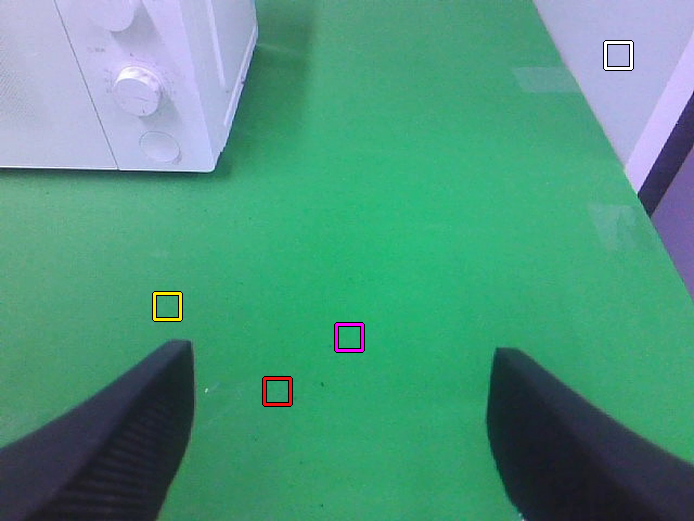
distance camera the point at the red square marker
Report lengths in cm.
39.5 cm
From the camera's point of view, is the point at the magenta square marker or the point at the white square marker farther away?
the point at the white square marker
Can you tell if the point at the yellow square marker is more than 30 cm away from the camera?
yes
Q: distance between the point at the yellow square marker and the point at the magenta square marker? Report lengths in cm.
15.0 cm
